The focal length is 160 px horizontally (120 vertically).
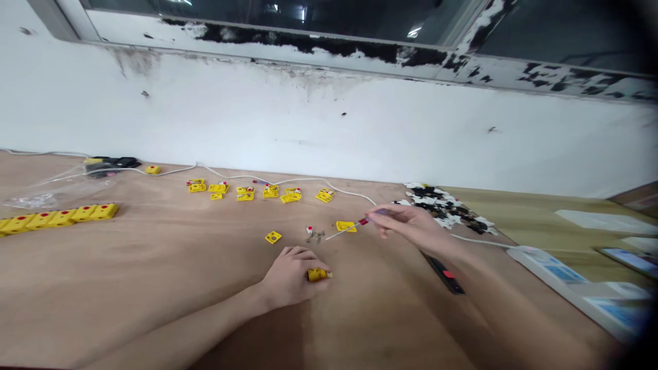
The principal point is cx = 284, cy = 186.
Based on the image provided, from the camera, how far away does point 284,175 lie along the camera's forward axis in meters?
0.641

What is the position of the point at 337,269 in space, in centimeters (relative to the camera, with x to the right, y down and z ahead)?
(11.4, 23.7, 34.9)

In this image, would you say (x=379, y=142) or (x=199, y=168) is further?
(x=199, y=168)

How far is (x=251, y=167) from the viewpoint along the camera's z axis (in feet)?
2.089

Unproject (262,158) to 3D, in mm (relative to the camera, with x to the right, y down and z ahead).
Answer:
(-81, -133, 610)

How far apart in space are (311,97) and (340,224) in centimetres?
47.2

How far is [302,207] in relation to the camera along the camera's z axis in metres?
0.500

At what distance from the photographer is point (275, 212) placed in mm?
473

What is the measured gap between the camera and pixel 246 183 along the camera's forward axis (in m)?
0.576

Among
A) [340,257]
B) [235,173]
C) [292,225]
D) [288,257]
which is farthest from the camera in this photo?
[235,173]

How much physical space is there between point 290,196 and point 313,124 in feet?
1.021

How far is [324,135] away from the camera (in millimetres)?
538

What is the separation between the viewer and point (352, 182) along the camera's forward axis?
0.653 meters

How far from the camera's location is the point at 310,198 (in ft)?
1.749

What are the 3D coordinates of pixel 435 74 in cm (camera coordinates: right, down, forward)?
(40.0, -38.7, 43.0)

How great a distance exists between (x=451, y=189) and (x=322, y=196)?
61.7 cm

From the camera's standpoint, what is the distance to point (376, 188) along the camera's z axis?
630 millimetres

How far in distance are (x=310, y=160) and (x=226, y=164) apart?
1.064 feet

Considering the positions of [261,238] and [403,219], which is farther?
[261,238]

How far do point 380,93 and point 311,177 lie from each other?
0.381 meters

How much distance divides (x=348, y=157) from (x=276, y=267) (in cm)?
51.4

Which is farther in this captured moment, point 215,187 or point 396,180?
point 396,180

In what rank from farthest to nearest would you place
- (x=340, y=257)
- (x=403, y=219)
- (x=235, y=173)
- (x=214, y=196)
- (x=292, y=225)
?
(x=235, y=173)
(x=214, y=196)
(x=292, y=225)
(x=340, y=257)
(x=403, y=219)
